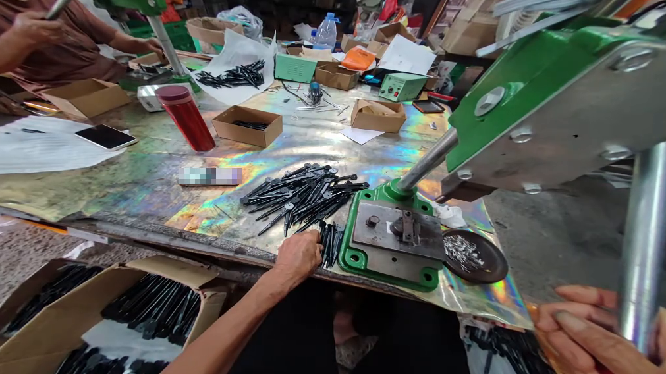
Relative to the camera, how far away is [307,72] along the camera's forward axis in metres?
0.819

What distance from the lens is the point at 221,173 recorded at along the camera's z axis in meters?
0.454

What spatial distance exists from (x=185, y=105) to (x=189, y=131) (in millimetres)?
79

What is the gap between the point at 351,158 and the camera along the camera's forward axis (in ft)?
1.852

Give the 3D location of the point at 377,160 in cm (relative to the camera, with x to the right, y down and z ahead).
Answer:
(11.8, -9.5, 57.7)

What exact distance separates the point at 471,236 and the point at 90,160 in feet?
2.824

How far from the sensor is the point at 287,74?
0.823 meters

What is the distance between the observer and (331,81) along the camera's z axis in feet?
2.735

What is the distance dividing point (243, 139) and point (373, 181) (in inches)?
14.53

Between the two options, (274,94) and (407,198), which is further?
(274,94)

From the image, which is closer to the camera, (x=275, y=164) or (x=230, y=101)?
(x=275, y=164)

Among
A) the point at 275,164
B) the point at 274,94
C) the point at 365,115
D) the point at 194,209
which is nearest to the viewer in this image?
the point at 194,209

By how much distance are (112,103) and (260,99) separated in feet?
1.468

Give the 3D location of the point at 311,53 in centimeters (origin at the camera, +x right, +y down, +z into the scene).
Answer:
(-9.7, -80.6, 90.8)

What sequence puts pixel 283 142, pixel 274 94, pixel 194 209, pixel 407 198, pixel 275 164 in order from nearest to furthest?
1. pixel 194 209
2. pixel 407 198
3. pixel 275 164
4. pixel 283 142
5. pixel 274 94

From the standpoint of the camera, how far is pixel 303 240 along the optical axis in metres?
0.305

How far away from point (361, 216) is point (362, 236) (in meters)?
0.048

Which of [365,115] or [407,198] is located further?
[365,115]

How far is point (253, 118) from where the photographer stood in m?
0.552

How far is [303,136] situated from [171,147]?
0.354 m

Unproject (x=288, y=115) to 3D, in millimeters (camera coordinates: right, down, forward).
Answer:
(-151, -316, 670)

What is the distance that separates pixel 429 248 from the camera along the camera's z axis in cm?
36.7

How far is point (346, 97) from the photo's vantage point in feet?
2.695
